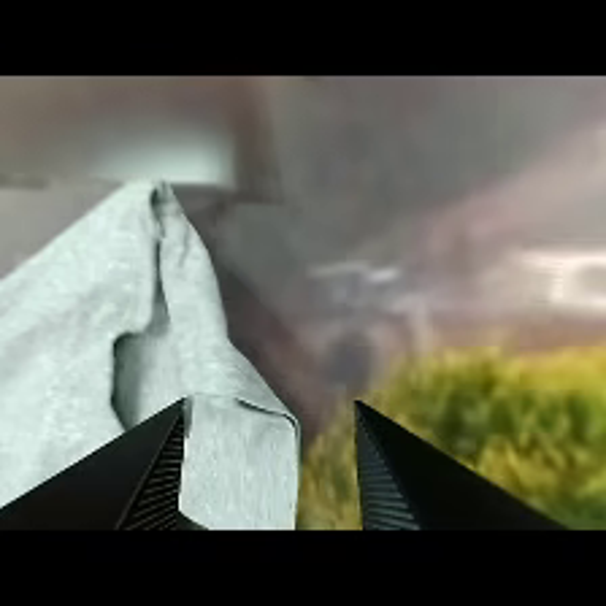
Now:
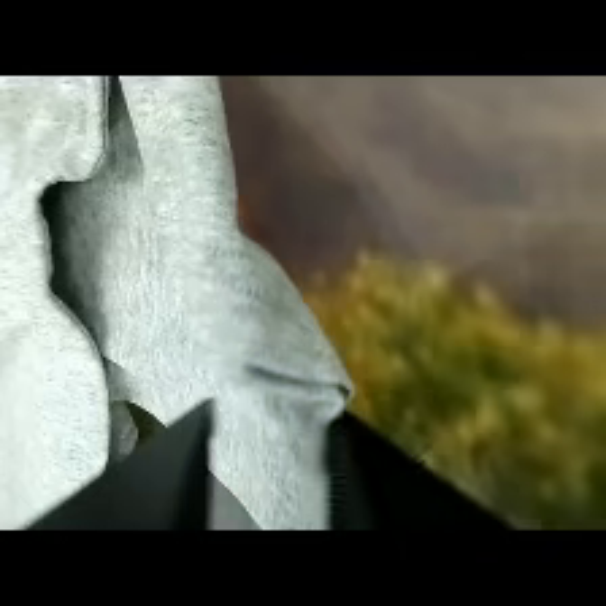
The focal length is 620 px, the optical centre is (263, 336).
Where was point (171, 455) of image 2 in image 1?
on the gripper
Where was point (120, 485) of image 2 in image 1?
on the gripper
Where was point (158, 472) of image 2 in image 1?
on the gripper
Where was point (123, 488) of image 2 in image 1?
on the gripper
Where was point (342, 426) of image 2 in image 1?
on the gripper
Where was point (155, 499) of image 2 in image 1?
on the gripper
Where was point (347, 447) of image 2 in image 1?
on the gripper
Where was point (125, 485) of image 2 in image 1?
on the gripper
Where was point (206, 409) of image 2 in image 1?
on the gripper
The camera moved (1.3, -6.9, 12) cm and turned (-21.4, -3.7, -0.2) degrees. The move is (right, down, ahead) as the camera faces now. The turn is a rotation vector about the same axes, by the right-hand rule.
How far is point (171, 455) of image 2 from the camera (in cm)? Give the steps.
In image 1: it moves with the camera, so can't triangulate
Depth ≈ 12.9 cm
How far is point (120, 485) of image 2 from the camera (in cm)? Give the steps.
In image 1: it moves with the camera, so can't triangulate
Depth ≈ 11.5 cm
